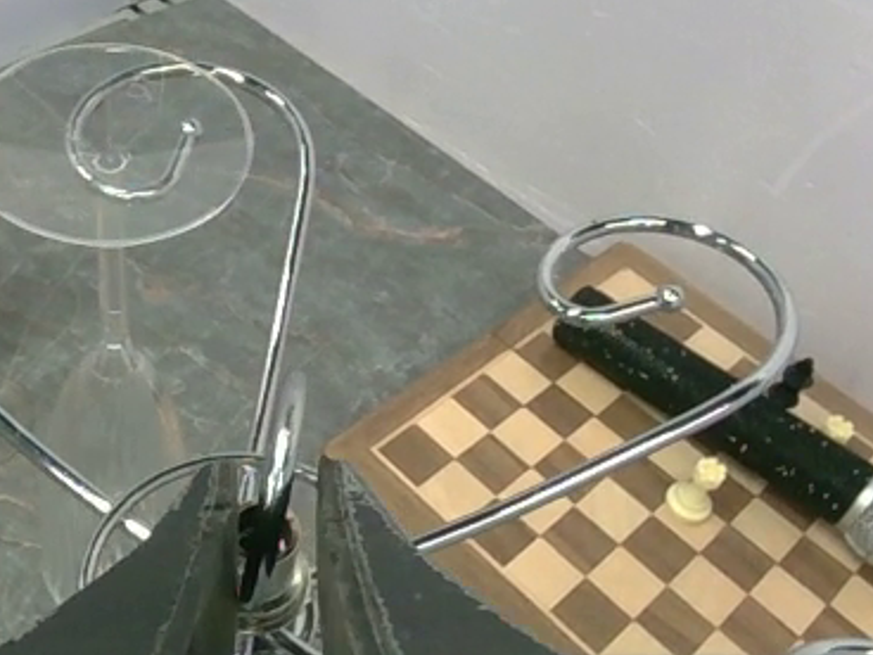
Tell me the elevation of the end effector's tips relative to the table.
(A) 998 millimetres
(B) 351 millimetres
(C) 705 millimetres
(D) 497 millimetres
B
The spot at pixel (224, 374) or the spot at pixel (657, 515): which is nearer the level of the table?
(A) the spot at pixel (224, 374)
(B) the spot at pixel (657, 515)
A
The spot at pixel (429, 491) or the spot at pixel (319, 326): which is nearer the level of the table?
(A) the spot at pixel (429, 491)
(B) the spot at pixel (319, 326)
B
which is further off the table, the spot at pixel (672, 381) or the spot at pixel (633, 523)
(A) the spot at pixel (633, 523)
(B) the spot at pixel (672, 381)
B
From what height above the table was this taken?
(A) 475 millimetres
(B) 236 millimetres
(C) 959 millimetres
A
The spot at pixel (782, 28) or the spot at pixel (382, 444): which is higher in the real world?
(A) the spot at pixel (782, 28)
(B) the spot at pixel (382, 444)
A
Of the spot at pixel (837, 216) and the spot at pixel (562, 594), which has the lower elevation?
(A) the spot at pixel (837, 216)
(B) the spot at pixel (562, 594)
B
